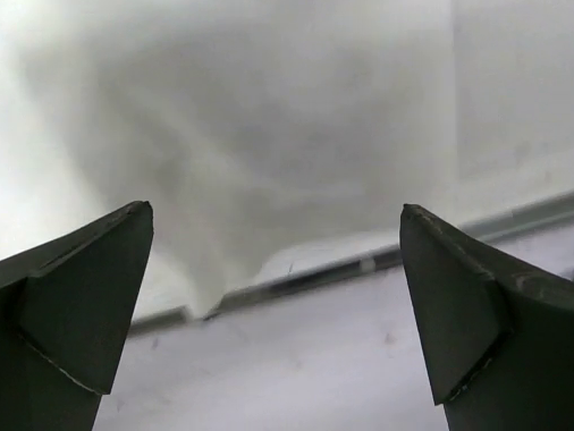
### Where in the image can you see the white cloth?
x=254, y=57

